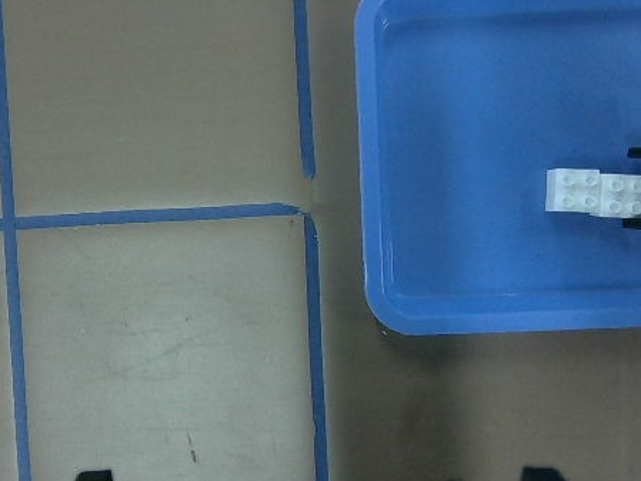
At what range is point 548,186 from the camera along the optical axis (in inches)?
20.49

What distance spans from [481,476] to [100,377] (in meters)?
0.315

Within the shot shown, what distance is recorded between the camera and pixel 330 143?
1.722 ft

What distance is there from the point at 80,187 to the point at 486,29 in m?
0.342

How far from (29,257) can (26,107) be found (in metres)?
0.121

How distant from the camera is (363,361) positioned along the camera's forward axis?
0.532m

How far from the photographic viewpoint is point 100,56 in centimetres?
51.6

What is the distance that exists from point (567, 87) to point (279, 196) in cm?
23.8

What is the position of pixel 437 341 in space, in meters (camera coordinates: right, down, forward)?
(0.092, 0.080, 0.534)

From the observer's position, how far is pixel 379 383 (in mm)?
533

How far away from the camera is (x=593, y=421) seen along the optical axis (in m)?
0.541

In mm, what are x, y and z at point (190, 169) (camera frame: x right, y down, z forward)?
(-104, -57, 522)

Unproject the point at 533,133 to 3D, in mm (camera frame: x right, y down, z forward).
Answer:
(165, -83, 529)

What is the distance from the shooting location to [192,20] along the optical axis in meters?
0.518

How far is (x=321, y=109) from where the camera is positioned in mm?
524

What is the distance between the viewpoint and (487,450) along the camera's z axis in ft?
1.768

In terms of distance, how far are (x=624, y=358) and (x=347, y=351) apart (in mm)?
217

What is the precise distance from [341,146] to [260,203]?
79mm
